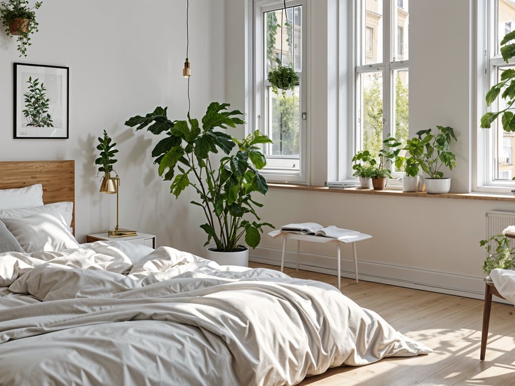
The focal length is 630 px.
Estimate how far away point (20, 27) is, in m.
4.965
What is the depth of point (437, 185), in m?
5.172
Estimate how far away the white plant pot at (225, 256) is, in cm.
582.4
